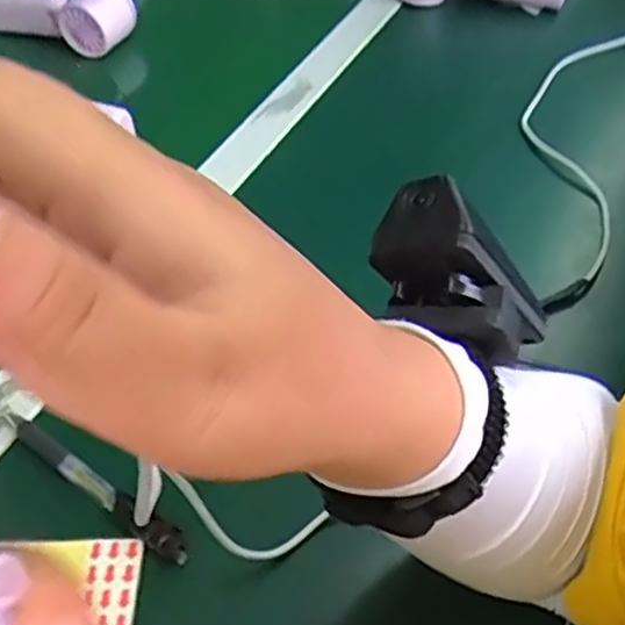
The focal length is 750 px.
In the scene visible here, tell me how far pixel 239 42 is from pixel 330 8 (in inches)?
6.13

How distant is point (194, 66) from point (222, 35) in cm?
7.9

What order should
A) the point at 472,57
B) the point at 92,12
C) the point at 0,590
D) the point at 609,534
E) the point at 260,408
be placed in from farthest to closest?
1. the point at 472,57
2. the point at 92,12
3. the point at 609,534
4. the point at 260,408
5. the point at 0,590

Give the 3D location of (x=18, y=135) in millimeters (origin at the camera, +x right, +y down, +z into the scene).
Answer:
(-53, -32, 132)

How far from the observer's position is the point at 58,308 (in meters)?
0.110

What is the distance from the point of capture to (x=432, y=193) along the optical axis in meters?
0.221

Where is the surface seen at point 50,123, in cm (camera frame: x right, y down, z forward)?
(-4.7, -3.4, 13.2)

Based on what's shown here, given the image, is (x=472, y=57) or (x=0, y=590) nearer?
(x=0, y=590)

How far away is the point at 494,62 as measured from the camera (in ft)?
2.558

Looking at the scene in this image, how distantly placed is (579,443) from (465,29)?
0.617m

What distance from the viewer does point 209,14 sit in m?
1.008

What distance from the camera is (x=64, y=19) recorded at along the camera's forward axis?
0.715 m

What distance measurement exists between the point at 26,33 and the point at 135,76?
0.383 feet

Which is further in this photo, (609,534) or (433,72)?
(433,72)

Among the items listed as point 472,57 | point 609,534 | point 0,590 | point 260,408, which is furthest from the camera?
point 472,57

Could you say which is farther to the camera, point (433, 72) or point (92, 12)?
point (433, 72)

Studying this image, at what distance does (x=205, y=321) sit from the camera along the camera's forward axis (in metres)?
0.131

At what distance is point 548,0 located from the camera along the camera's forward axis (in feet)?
2.474

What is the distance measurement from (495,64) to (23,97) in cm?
72.4

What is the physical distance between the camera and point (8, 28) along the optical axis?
75.7 centimetres

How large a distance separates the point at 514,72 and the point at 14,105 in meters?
0.725

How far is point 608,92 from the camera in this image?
2.420 feet

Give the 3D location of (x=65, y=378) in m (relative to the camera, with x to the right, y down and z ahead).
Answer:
(-0.038, 0.010, 0.115)
